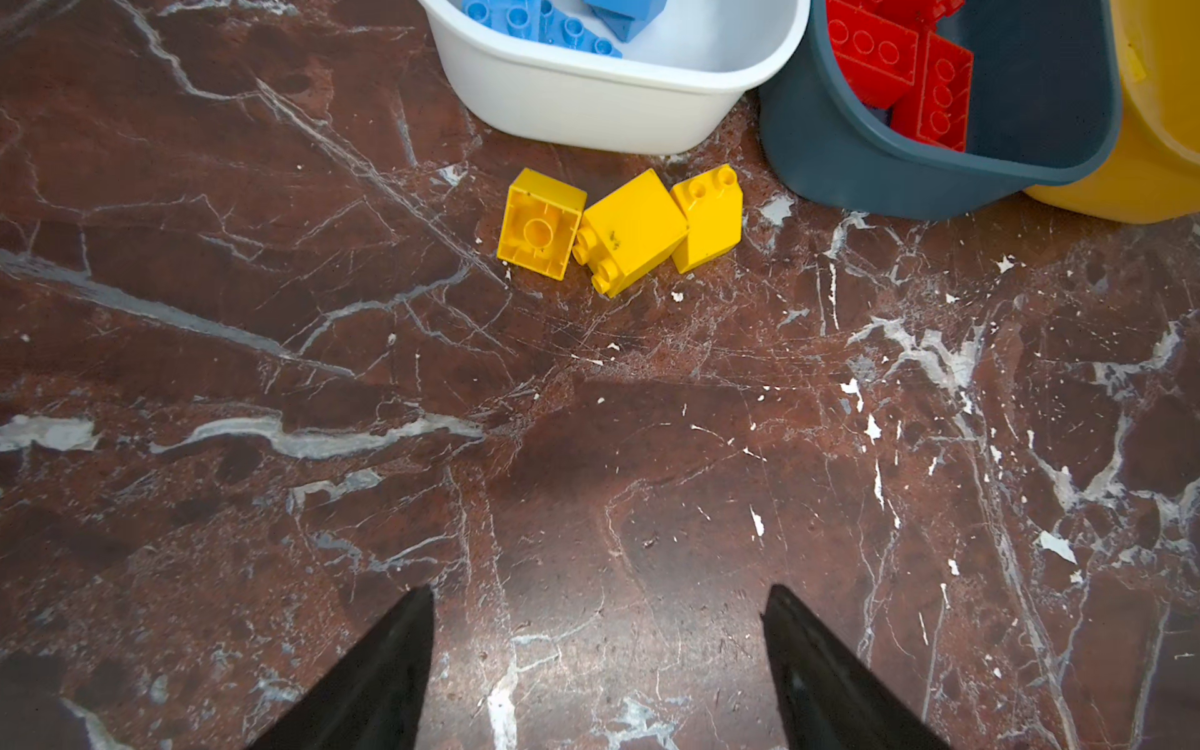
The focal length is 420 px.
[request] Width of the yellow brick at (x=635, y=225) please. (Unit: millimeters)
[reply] Approximately 48 mm.
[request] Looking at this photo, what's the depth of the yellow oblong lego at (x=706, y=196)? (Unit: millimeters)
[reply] I'd estimate 189 mm.
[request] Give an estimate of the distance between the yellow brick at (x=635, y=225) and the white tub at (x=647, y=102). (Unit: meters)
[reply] Around 0.044 m, point to point.
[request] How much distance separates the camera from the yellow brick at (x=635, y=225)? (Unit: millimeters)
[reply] It's about 181 mm away.
